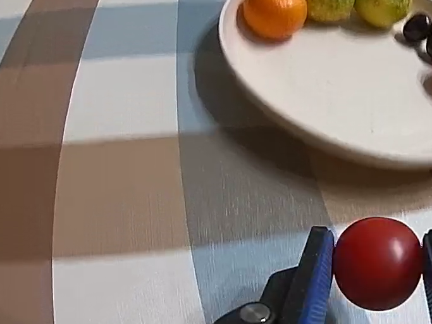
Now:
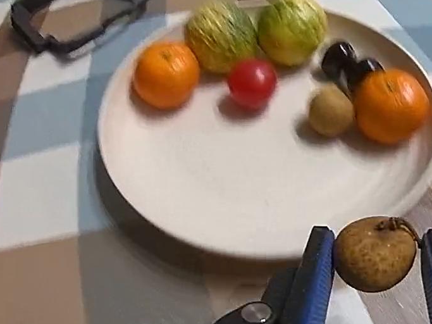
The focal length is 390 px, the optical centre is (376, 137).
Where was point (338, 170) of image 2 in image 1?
[426, 114]
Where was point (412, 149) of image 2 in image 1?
out of view
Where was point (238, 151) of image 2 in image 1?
[340, 85]
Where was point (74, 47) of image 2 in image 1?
out of view
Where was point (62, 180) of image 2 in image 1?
[157, 84]
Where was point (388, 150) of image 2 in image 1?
out of view
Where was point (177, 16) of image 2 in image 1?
out of view
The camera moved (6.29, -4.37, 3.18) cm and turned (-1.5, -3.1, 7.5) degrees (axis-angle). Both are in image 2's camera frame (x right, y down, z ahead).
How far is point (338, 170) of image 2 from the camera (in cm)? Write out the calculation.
Match in image 1: (426, 114)
Lens distortion: small
Without the rotation = (426, 114) rotated by (1.5, 3.1, -7.5) degrees = (444, 96)
Disparity in x = 444 - 338 = 106 px
Pixels from centre = 444 - 376 = 68 px
Depth = (focal length * move right - pixels from centre * move ahead) / disparity = (390 * 6.29 - 68 * 3.18) / 106 = (2453.1 - 216.24) / 106 = 2236.86 / 106 = 21.1 cm
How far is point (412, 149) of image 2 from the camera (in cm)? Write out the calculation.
Match in image 1: out of view, so can't triangulate
Depth ≈ 22.1 cm
